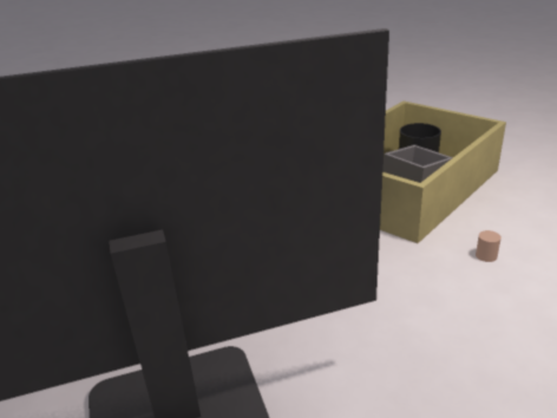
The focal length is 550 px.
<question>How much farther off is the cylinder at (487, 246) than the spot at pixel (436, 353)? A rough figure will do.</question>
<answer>Looks like 167 millimetres.</answer>
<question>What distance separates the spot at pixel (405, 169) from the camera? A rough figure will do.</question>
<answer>About 1071 millimetres.</answer>
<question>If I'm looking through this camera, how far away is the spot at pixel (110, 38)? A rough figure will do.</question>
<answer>2676 millimetres, roughly.</answer>
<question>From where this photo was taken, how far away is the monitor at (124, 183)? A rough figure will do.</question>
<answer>The camera is 550 millimetres from the monitor at (124, 183).</answer>
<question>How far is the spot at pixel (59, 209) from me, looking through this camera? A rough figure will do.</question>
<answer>Roughly 542 millimetres from the viewpoint.</answer>
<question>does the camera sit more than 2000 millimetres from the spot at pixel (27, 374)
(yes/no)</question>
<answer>No.</answer>
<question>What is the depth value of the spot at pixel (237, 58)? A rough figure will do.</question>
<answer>It's roughly 527 millimetres from the lens.</answer>
